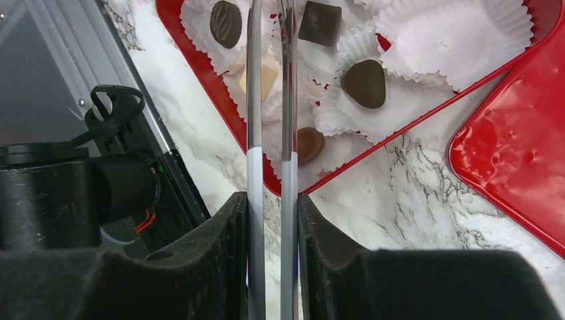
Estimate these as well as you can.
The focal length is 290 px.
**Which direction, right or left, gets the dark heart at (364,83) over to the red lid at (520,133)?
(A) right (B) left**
A

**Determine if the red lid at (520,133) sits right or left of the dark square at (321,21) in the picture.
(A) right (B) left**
A

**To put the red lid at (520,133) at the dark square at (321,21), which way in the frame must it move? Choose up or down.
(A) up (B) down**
A

